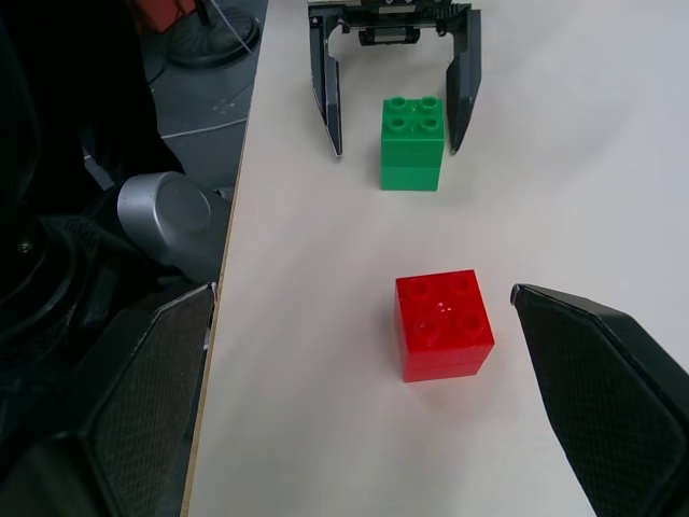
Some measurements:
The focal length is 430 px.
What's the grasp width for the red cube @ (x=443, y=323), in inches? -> Around 1.2 in.
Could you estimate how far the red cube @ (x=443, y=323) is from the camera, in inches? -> Around 5.8 in.
